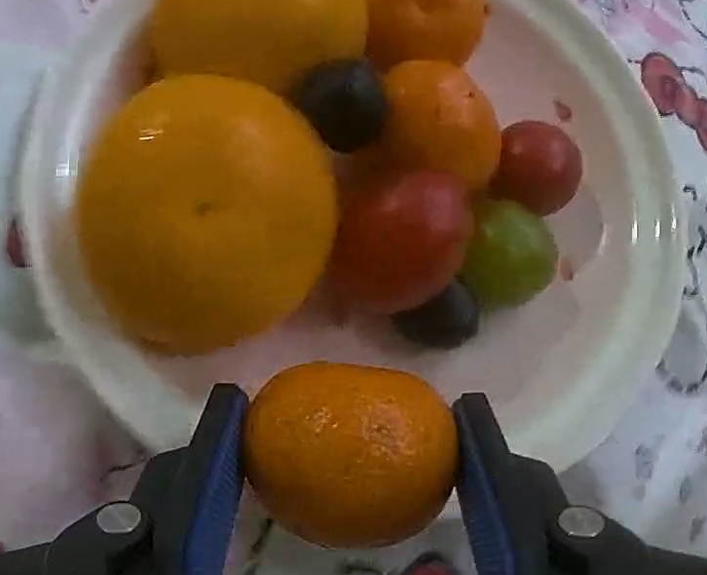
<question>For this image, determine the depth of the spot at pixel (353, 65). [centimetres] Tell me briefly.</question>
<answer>14.1 cm from the camera.</answer>
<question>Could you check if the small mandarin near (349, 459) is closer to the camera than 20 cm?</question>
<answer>yep</answer>
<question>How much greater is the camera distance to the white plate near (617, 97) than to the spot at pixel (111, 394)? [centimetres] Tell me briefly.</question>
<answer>Around 6.1 cm, I think.</answer>
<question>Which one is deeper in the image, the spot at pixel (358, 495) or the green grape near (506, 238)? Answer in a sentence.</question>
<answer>The green grape near (506, 238) is further away.</answer>
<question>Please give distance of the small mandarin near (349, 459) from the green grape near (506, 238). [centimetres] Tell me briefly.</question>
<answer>Roughly 8.7 cm in a straight line.</answer>
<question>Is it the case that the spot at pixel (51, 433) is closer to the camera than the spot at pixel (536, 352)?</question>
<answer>yep</answer>
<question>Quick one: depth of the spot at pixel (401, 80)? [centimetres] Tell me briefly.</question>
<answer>Depth: 15.4 cm.</answer>
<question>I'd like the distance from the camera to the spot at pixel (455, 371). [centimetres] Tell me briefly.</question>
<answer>About 17.0 cm.</answer>
